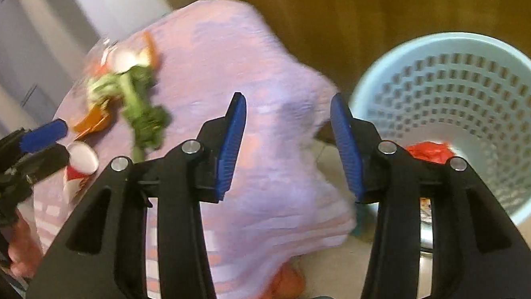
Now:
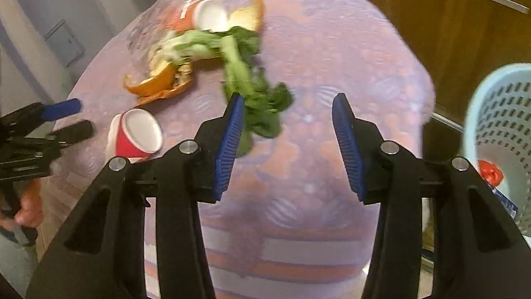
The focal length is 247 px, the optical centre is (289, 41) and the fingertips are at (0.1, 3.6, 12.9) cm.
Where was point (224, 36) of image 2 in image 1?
[121, 75]
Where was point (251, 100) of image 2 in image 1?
[139, 122]
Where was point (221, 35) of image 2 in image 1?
[121, 74]
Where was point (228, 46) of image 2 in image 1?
[124, 82]
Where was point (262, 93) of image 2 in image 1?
[146, 115]
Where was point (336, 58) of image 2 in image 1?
[208, 75]
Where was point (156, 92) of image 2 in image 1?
[88, 127]
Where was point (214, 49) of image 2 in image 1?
[118, 87]
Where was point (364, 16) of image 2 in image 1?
[236, 32]
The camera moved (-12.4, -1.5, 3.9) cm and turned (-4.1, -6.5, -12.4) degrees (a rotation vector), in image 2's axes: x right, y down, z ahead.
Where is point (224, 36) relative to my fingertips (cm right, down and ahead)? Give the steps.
Same point in image 1: (121, 75)
Lens distortion: too large to triangulate
Depth by eye ≈ 26.7 cm
Right of the camera ≈ -7.2 cm
Down from the camera ≈ -0.6 cm
Offset = (right, down, depth) - fingertips = (-7.2, -0.6, 26.7) - (0.1, 3.6, 12.9) = (-7.3, -4.2, 13.8) cm
If I closed now, would that point be between the fingertips? no
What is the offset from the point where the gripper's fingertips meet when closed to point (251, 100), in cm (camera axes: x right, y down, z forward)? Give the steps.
Same point in image 1: (139, 122)
Lens distortion: too large to triangulate
Depth by eye ≈ 21.7 cm
Right of the camera ≈ -3.5 cm
Down from the camera ≈ 5.3 cm
Offset = (right, down, depth) - fingertips = (-3.5, 5.3, 21.7) - (0.1, 3.6, 12.9) = (-3.6, 1.7, 8.8) cm
If I closed now, would that point be between the fingertips? no
